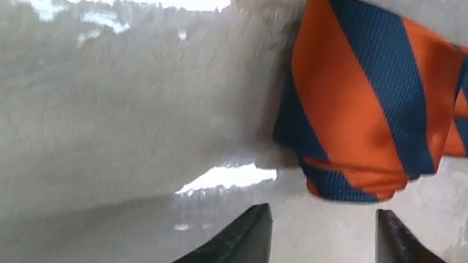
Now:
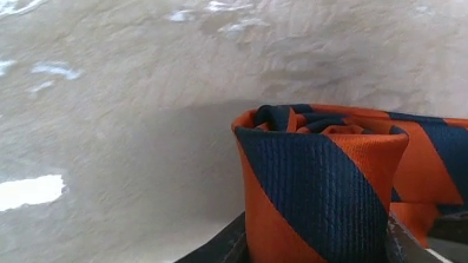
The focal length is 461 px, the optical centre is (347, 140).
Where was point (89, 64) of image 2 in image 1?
[136, 20]
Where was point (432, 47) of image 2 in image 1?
hidden
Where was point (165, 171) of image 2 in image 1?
[191, 135]
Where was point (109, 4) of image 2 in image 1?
out of view
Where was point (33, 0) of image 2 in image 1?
out of view
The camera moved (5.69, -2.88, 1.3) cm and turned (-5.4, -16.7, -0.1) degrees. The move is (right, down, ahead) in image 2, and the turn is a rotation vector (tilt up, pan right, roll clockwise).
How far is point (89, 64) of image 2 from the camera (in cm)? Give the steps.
Same point in image 1: (136, 20)
Lens distortion: small
Corrected for the turn = (136, 20) rotated by (5.4, 16.7, 0.1) degrees = (280, -16)
Disparity in x = 280 - 89 = 191 px
Pixels from centre = 280 - 347 = -67 px
Depth = (focal length * move right - pixels from centre * move ahead) / disparity = (461 * 5.69 - (-67) * 1.3) / 191 = (2623.09 - (-87.1)) / 191 = 2710.19 / 191 = 14.2 cm
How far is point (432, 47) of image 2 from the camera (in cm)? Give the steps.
Same point in image 1: hidden, so can't triangulate
Depth by eye: about 19.0 cm
